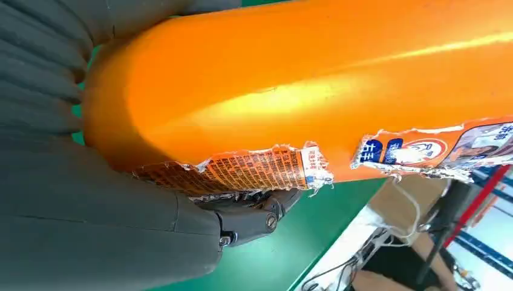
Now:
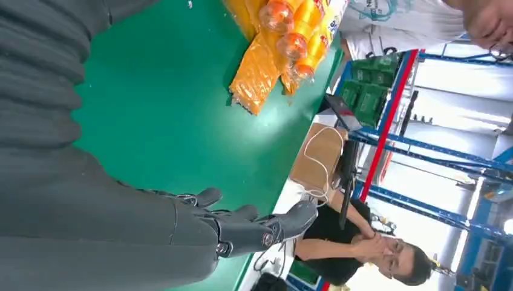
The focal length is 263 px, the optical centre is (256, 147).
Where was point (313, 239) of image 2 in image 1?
[375, 273]
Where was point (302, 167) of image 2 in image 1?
[387, 197]
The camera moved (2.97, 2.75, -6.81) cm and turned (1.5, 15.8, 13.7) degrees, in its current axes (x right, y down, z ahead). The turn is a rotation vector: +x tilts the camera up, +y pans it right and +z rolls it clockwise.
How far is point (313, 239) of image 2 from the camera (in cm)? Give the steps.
Same point in image 1: (375, 273)
Lens distortion: small
Corrected for the turn = (375, 273) rotated by (-1.5, -15.8, -13.7) degrees = (321, 248)
Shift in y = 248 - 239 = 9 px, too small to triangulate
Estimated depth ~ 120.7 cm
